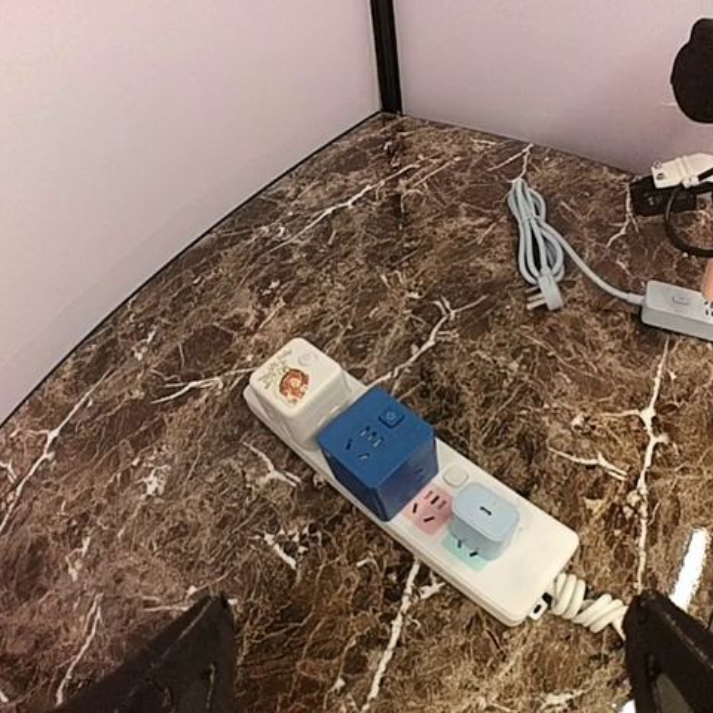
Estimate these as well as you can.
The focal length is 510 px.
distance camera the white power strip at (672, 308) ~47.2 cm
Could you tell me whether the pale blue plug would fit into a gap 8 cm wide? Yes
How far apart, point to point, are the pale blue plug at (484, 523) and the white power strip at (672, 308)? ~31.2 cm
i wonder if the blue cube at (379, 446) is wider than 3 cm Yes
